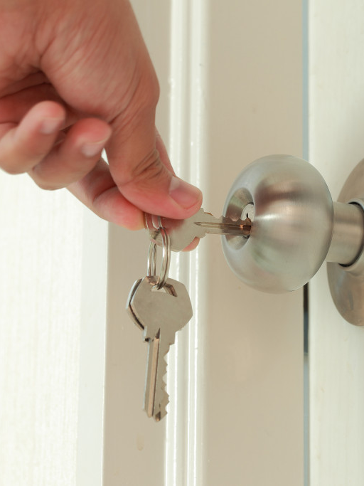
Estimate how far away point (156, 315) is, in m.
0.60
